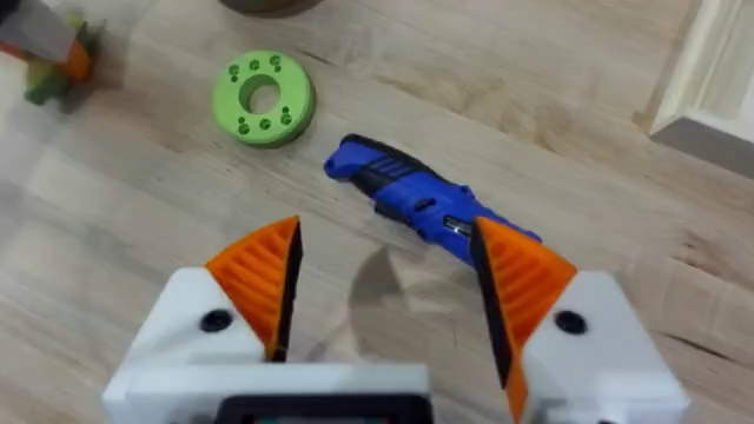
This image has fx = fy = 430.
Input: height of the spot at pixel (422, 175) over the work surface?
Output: 3.5 centimeters
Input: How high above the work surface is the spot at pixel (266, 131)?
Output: 2.1 centimeters
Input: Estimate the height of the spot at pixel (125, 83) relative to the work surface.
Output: 0.0 centimeters
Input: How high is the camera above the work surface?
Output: 37.1 centimeters
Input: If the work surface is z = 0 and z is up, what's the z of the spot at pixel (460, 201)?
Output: 4.1 centimeters
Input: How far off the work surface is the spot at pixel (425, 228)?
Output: 3.7 centimeters
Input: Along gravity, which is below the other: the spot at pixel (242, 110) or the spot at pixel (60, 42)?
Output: the spot at pixel (242, 110)
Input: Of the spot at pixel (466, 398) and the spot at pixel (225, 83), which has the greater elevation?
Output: the spot at pixel (225, 83)
